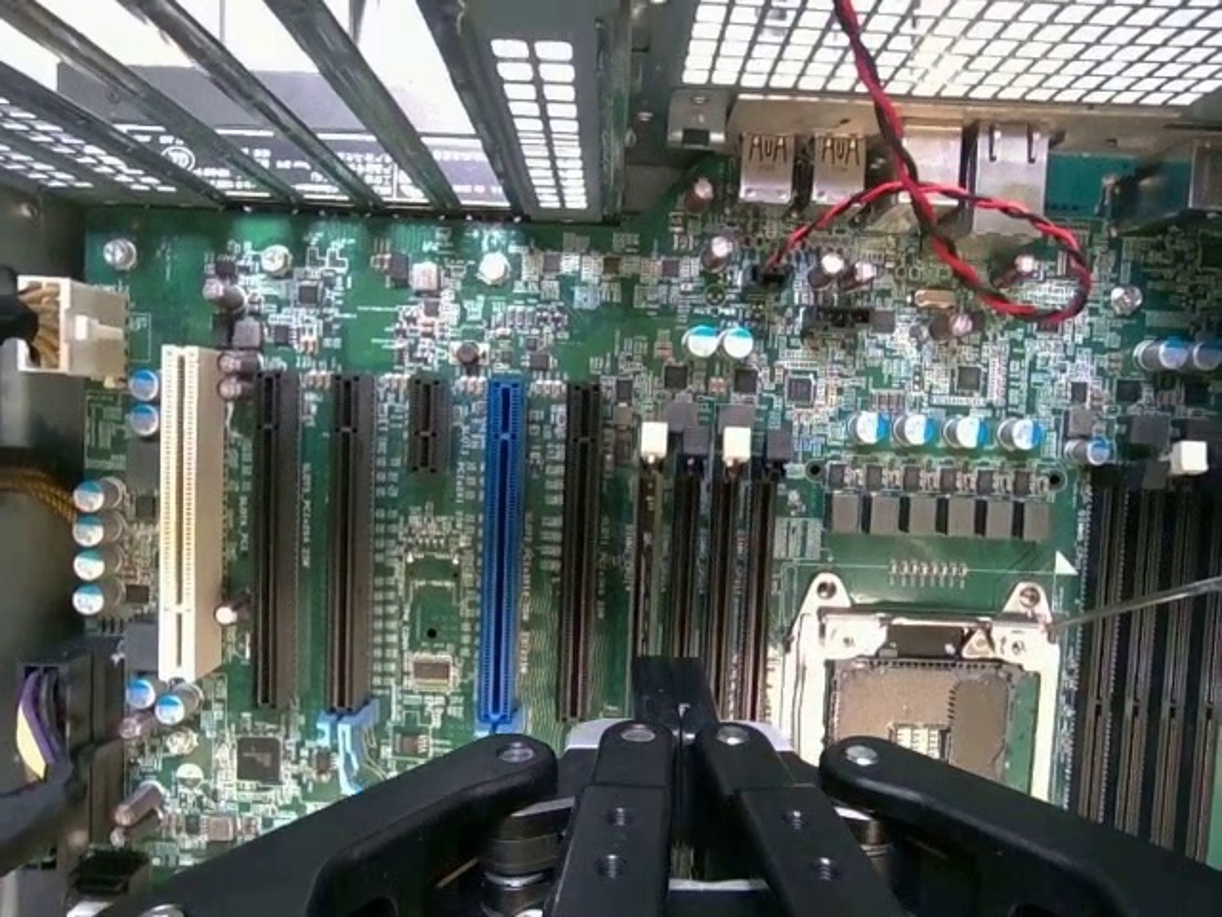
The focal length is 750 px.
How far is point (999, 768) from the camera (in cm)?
20.7
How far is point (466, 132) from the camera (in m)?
0.146
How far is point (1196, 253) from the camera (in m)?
0.203
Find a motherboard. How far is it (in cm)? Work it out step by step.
Location: (461, 467)
Opposite edges: (87, 540), (1150, 462)
Size in the image = sqrt((1150 - 87)**2 + (540 - 462)**2) = 1066 px
True size ~ 27.4 cm
Distance from the camera = focal length * true size / size in the image = 750 * 27.4 / 1066 = 19.3 cm
